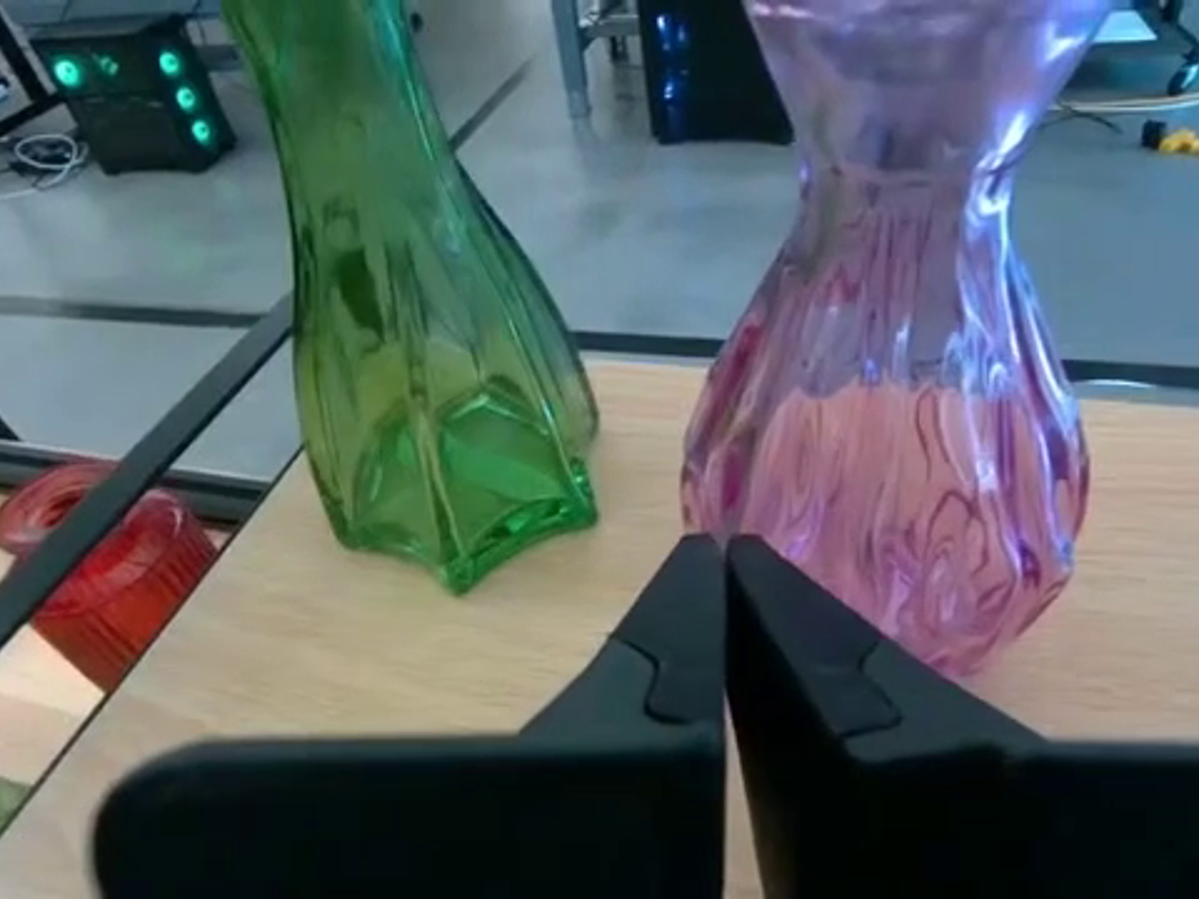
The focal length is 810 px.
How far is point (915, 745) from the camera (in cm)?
5.7
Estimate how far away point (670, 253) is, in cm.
213.8
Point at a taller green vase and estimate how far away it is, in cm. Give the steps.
Location: (443, 385)
Endpoints: (296, 304), (527, 261)
Size in the image = sqrt((527 - 296)^2 + (304 - 261)^2) = 235 px
Real size ≈ 4.3 cm
Distance = focal length * real size / size in the image = 810 * 4.3 / 235 = 14.8 cm
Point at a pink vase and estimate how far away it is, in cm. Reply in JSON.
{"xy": [885, 438], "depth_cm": 11.4}
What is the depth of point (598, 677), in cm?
6.9
